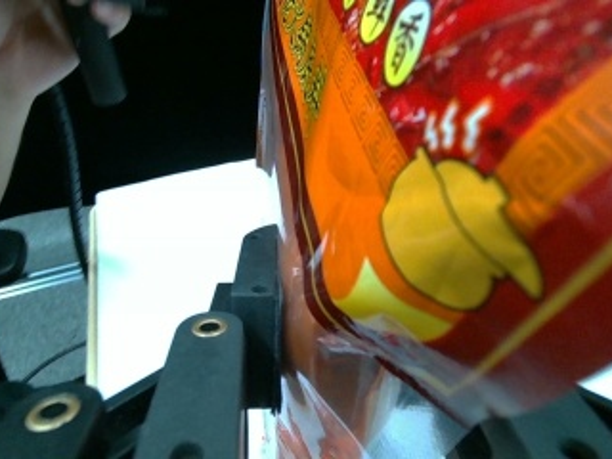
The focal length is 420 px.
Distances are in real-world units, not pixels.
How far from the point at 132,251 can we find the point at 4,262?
13.2cm

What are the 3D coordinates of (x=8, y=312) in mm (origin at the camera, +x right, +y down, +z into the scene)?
(-923, 258, 1237)

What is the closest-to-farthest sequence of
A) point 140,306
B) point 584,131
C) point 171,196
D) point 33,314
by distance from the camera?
point 584,131 < point 140,306 < point 171,196 < point 33,314

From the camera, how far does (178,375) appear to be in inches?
2.40

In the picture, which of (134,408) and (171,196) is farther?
(171,196)

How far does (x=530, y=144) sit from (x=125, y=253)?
46.7cm

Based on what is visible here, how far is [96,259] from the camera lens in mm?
443

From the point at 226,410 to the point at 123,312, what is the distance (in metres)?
0.375

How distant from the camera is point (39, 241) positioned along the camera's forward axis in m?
1.482

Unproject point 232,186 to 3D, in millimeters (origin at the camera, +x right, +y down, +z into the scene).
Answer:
(-97, -56, 540)

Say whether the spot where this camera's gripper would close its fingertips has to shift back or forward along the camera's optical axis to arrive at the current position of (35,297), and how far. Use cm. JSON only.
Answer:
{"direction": "forward", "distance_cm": 117.1}

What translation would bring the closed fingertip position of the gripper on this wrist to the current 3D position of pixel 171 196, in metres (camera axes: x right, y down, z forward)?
(-0.178, -0.052, 0.416)

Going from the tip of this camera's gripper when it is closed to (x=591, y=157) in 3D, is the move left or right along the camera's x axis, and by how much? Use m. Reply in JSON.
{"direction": "right", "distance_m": 0.019}

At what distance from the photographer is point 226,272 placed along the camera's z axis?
423mm

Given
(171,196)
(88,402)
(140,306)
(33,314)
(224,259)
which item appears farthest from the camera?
(33,314)

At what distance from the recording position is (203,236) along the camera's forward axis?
1.533 ft

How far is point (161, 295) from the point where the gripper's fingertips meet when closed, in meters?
0.329

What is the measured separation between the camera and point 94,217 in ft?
1.634

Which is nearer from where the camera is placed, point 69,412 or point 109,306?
point 69,412

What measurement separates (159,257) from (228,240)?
0.251 ft

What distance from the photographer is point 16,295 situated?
1290 mm

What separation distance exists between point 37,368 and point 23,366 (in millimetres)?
36

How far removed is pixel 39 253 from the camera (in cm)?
143.5

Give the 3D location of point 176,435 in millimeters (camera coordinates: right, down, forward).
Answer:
(-16, 25, 49)

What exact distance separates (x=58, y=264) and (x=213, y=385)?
1.580 m

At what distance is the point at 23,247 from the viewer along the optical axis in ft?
1.490

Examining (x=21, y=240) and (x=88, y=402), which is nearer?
(x=88, y=402)
